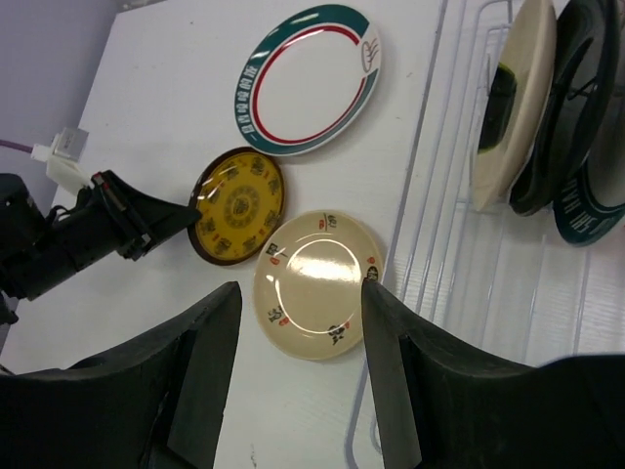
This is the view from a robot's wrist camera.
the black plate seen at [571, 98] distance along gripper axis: 0.112 m
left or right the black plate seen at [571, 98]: right
